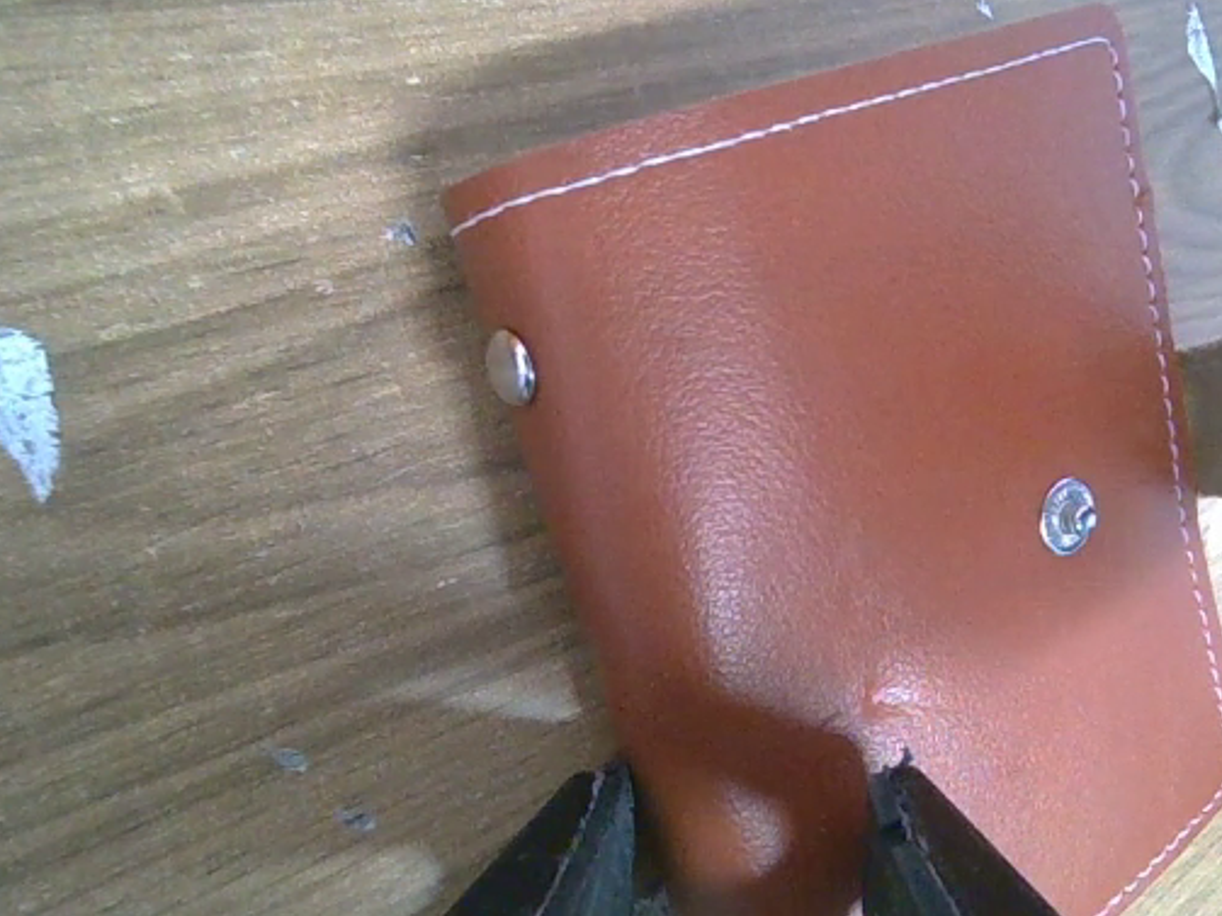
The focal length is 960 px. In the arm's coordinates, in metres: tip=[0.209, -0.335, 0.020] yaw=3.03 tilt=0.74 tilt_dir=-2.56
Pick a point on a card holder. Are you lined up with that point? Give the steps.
Card holder: pixel (841, 431)
Spot straight below the gripper: (744, 830)
Gap right in the picture ≈ 0.006 m
Gap up in the picture ≈ 0.040 m
Picture right, in the arm's axes = (cos(yaw), sin(yaw)) = (cos(3.03), sin(3.03)) = (-0.994, 0.111)
Picture up, in the arm's axes = (-sin(yaw), cos(yaw)) = (-0.111, -0.994)
Move = gap right × picture right + gap up × picture up = 0.006 × (-0.994, 0.111) + 0.040 × (-0.111, -0.994) = (-0.010, -0.039) m
Target = tip + move = (0.209, -0.335) + (-0.010, -0.039) = (0.199, -0.374) m
Distance to move = √((-0.010)² + (-0.039)²) = 0.040 m
Lined up (within 0.02 m)? 0.040 ≥ 0.02, so no
